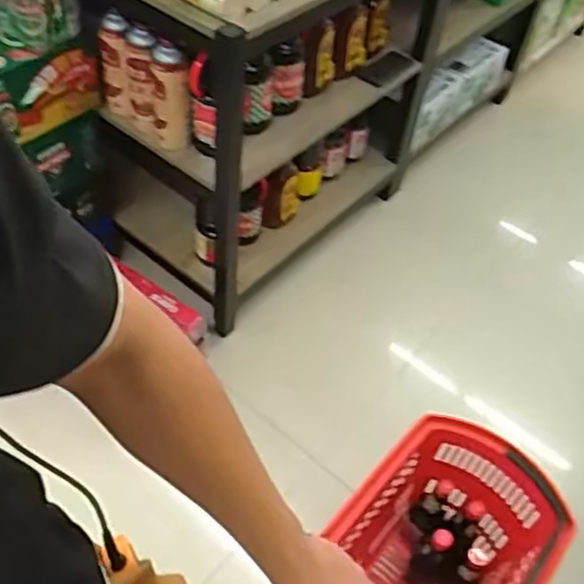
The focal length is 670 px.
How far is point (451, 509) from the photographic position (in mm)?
1357

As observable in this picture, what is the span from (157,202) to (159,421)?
1332 millimetres

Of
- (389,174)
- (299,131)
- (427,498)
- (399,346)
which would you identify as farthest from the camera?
(399,346)

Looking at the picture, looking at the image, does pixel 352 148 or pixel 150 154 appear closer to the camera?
pixel 150 154

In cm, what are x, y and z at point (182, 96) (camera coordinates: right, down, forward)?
(-21.5, -38.5, 131.1)

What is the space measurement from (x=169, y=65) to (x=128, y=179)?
508 mm

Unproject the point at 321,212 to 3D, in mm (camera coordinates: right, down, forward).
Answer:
(85, -229, 1920)

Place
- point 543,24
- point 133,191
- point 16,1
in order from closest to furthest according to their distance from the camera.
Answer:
point 16,1 < point 133,191 < point 543,24

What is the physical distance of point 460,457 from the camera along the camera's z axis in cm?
125.4

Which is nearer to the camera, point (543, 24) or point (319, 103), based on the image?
point (319, 103)

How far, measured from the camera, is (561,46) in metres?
2.54

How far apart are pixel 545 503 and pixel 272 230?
937mm

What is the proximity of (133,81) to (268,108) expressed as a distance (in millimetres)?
295

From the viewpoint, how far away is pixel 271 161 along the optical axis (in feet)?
4.98

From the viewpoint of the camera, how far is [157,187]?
171.6cm

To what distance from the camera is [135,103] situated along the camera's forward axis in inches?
53.90

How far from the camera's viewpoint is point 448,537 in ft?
3.90

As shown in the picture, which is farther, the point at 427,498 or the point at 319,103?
the point at 319,103

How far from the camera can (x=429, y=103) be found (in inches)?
79.11

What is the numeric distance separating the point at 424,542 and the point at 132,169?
44.22 inches

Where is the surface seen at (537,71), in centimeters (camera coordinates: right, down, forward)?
(99.4, -89.2, 266.9)

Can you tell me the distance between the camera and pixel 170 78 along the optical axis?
1280 millimetres

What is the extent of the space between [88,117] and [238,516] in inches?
51.90
